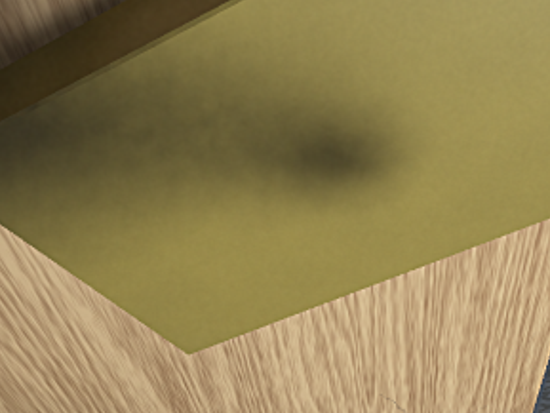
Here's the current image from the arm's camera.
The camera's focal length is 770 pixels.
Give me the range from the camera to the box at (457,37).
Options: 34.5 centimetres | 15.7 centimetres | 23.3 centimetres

15.7 centimetres

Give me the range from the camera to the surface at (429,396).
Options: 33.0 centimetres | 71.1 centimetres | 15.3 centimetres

33.0 centimetres

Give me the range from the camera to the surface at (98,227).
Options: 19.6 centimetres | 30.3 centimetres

19.6 centimetres

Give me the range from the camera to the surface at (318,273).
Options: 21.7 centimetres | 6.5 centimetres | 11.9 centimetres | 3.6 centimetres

21.7 centimetres

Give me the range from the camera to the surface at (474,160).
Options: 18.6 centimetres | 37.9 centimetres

18.6 centimetres

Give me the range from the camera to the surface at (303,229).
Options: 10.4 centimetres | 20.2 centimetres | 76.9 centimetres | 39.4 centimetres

20.2 centimetres

